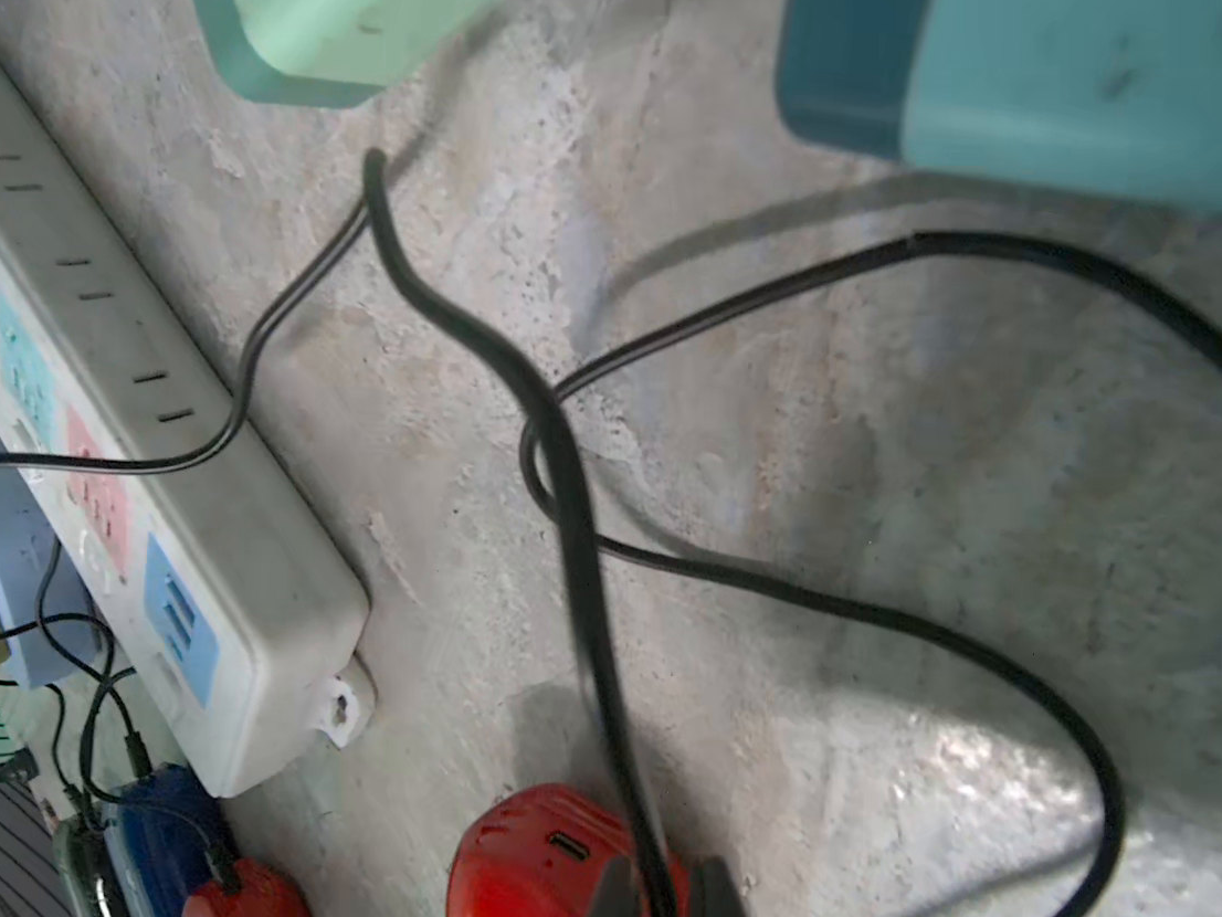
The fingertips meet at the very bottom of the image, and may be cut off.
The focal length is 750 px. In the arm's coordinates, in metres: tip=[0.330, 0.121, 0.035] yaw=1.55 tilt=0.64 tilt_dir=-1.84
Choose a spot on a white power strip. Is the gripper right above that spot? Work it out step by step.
White power strip: pixel (224, 587)
Going straight down, the gripper lands at: (780, 752)
Offset right in the image: about -0.122 m
Offset up in the image: about 0.004 m
Image right, in the arm's axes = (cos(yaw), sin(yaw)) = (cos(1.55), sin(1.55)) = (0.021, 1.000)
Image up, in the arm's axes = (-sin(yaw), cos(yaw)) = (-1.000, 0.021)
Move = offset right * image right + offset up * image up = -0.122 * (0.021, 1.000) + 0.004 * (-1.000, 0.021) = (-0.007, -0.122) m
New position = tip + move = (0.330, 0.121) + (-0.007, -0.122) = (0.323, -0.001) m
Distance to move = sqrt((-0.007)^2 + (-0.122)^2) = 0.122 m
Lined up (within 0.02 m)? 0.122 >= 0.02, so no
